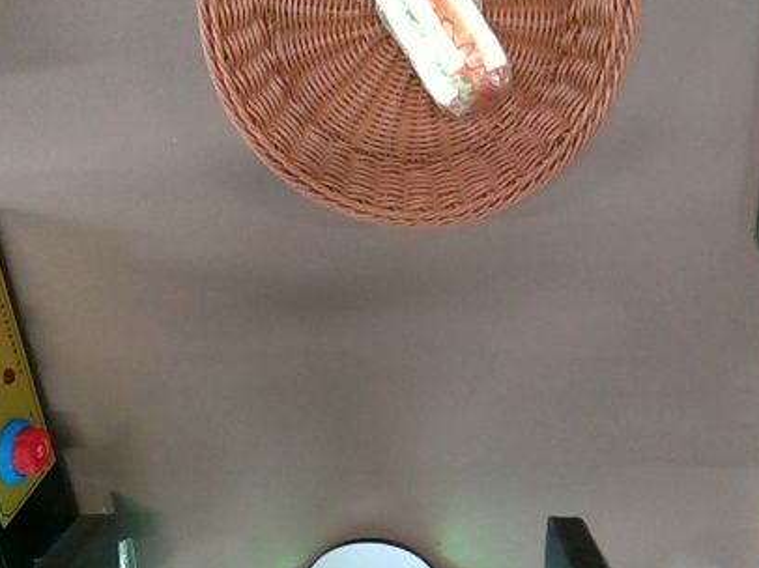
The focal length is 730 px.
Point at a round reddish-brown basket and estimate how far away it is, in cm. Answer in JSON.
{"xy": [296, 62], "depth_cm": 53.9}
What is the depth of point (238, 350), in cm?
66.0
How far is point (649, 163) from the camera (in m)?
0.567
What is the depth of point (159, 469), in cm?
72.2
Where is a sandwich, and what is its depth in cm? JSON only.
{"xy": [429, 4], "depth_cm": 44.4}
